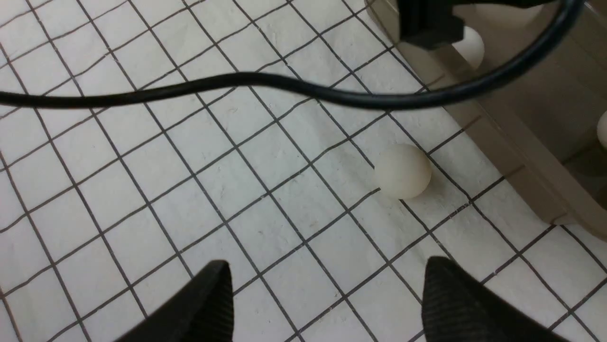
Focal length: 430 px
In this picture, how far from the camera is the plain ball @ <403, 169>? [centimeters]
Roughly 29.9 centimeters

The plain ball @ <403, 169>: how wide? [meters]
Roughly 0.039 meters

